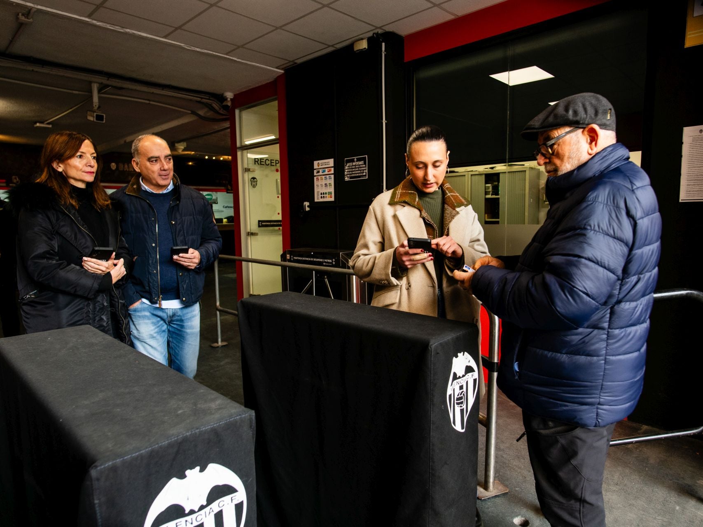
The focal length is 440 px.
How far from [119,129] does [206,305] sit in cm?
462

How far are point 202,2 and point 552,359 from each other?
351 centimetres

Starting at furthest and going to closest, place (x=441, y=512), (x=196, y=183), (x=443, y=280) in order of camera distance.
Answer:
(x=196, y=183), (x=443, y=280), (x=441, y=512)

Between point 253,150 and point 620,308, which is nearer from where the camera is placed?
point 620,308

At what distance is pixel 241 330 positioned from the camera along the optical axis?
1.28 metres

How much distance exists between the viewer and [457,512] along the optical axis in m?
0.94

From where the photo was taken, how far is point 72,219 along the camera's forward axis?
5.92ft

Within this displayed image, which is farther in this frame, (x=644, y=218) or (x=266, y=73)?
(x=266, y=73)

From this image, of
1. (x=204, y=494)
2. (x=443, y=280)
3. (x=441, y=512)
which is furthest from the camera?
(x=443, y=280)

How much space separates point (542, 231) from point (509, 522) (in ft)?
4.09

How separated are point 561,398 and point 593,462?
0.21 meters

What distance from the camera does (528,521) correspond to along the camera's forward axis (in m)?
1.70

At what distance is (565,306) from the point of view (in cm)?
98

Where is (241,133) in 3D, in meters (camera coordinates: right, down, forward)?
(-1.47, -1.76, 5.92)

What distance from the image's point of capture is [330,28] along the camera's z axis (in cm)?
372

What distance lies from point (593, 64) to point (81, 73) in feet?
16.7

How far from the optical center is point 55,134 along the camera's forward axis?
182cm

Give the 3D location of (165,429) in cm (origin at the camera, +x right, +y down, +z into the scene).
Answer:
(-24, 22, 58)

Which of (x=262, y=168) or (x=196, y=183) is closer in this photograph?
(x=262, y=168)

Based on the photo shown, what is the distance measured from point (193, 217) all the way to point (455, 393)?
5.41ft

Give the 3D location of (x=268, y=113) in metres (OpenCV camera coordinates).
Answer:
(-1.12, -2.04, 5.94)

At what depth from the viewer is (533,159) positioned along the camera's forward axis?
3365 mm

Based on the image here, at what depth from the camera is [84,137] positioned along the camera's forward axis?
1.84 m
